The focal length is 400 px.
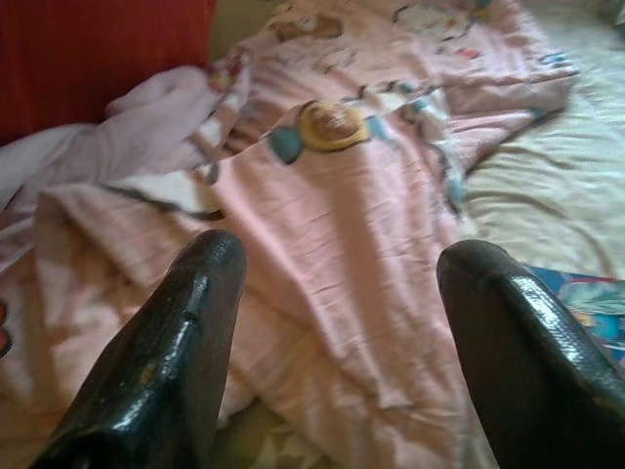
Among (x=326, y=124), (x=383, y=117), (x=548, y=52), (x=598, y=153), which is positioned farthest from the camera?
(x=548, y=52)

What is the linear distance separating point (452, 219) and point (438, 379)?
16.5 cm

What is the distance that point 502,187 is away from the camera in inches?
17.37

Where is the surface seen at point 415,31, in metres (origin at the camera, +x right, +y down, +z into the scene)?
(0.212, -0.425, 0.807)

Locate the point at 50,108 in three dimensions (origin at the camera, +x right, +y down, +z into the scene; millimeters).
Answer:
(-253, -121, 371)

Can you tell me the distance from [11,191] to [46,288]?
4.59 inches

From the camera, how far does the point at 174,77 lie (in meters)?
0.456

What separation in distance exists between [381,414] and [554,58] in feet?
2.428

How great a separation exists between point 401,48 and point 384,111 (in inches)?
11.13

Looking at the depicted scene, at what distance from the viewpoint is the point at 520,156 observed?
1.630ft

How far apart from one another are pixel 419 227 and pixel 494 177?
8.00 inches

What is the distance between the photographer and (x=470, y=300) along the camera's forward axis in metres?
0.084

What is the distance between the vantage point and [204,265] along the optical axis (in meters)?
0.079

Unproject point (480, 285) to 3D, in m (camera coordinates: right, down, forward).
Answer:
(0.034, 0.010, 0.078)

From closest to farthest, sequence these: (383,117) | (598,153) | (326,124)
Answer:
(326,124) → (383,117) → (598,153)

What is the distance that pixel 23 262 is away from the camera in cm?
25.5

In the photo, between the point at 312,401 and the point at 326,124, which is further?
the point at 326,124

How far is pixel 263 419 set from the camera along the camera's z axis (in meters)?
0.247

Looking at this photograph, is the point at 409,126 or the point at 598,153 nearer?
the point at 409,126

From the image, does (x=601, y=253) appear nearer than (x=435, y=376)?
No

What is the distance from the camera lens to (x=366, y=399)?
23.7 centimetres

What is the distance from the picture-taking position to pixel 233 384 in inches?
9.31

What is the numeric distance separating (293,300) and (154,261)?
97mm
